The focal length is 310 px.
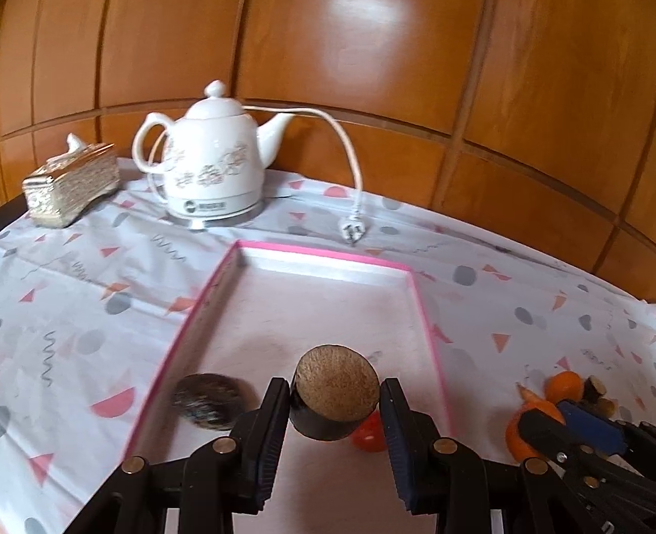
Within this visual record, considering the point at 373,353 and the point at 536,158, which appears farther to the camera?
the point at 536,158

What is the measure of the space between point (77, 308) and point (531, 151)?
66.5 cm

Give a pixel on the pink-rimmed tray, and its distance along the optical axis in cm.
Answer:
[325,253], 32.3 cm

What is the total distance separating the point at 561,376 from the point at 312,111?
472 mm

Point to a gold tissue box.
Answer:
(70,187)

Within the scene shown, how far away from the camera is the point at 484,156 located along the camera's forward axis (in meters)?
0.449

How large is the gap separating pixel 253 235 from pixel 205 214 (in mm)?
83

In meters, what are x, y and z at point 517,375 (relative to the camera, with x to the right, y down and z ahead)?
(0.192, 0.104, 0.257)

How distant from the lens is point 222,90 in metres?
0.359

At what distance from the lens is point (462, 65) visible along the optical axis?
376 mm

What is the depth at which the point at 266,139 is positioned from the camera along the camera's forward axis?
39.9 cm

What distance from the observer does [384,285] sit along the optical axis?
0.326m

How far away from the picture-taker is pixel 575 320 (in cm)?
35.3

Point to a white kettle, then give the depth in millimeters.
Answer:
(214, 164), 358 millimeters

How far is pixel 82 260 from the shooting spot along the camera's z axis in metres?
0.304

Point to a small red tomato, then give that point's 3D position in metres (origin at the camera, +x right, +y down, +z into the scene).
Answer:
(368, 435), at (0.024, 0.099, 0.163)

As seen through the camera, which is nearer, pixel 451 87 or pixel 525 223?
pixel 451 87

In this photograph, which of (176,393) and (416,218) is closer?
(176,393)

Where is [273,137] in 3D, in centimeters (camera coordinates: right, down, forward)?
(-7.5, -18.1, 40.3)

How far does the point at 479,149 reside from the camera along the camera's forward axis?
44.7 cm

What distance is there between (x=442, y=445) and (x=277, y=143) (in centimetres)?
42.2
